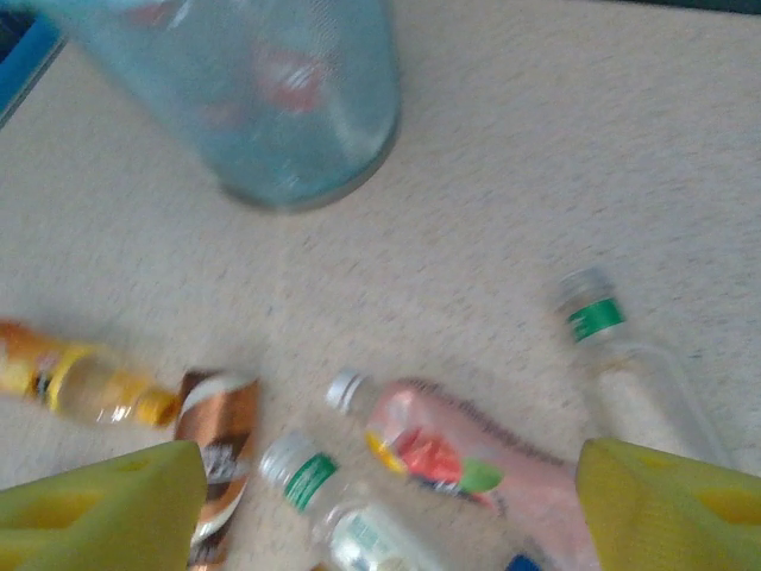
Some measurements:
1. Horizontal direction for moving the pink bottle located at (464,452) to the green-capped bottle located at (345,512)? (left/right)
left
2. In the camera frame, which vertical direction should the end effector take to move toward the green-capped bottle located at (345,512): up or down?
down
